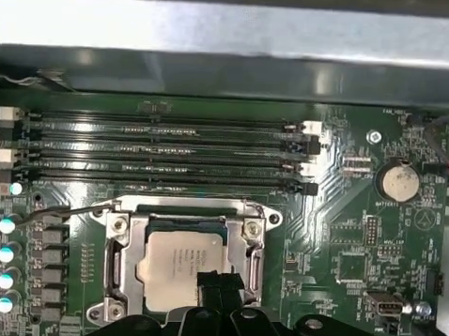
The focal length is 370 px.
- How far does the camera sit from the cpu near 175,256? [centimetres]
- About 19.4 cm
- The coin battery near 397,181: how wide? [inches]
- About 0.9 in
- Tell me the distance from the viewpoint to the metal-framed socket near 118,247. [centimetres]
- About 19.8 cm
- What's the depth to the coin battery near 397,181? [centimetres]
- About 19.9 cm
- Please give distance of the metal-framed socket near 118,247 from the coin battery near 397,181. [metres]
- About 0.154 m
